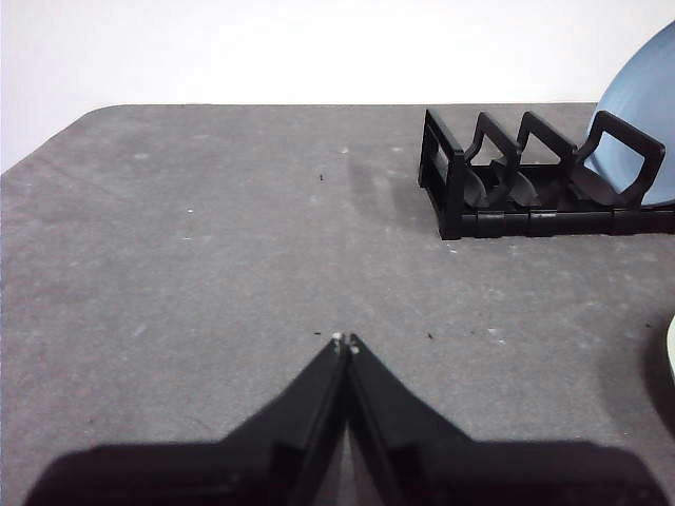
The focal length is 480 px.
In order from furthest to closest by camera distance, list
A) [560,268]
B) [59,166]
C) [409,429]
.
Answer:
[59,166], [560,268], [409,429]

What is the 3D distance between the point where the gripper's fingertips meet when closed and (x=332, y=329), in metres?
0.182

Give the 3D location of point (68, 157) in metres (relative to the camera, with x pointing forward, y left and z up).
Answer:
(0.553, 0.319, 0.111)

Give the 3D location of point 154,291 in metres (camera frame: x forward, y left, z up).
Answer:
(0.344, 0.137, -0.027)

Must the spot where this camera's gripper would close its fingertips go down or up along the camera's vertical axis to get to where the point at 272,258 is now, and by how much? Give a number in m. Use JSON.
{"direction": "up", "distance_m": 0.023}

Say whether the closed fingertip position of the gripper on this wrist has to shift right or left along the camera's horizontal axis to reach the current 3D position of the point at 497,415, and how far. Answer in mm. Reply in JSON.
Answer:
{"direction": "right", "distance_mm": 82}

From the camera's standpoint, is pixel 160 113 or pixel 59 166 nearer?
pixel 59 166

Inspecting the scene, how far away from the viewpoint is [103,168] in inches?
20.74

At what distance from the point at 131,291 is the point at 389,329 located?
186 millimetres

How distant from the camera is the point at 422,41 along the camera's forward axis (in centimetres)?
71.1

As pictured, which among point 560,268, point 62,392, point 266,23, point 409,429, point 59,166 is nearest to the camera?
point 409,429

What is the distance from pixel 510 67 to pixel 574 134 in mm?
171

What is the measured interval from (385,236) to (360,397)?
32.3 centimetres

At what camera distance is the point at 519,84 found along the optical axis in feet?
2.457

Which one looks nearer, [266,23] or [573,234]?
[573,234]

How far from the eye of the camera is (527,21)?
70.0 centimetres

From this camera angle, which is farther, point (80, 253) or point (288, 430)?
point (80, 253)

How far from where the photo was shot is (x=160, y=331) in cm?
30.8

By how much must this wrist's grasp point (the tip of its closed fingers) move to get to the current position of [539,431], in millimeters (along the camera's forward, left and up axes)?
(117, -101, -66)

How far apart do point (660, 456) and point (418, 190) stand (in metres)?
0.314

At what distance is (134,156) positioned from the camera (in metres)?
0.558

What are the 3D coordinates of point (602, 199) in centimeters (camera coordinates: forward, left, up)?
(42.9, -22.9, 4.8)

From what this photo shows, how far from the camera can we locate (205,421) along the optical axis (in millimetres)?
253

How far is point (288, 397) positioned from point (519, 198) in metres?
0.390

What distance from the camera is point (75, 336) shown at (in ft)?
0.996

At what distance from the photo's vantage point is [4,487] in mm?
220

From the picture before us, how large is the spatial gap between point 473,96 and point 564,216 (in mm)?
411
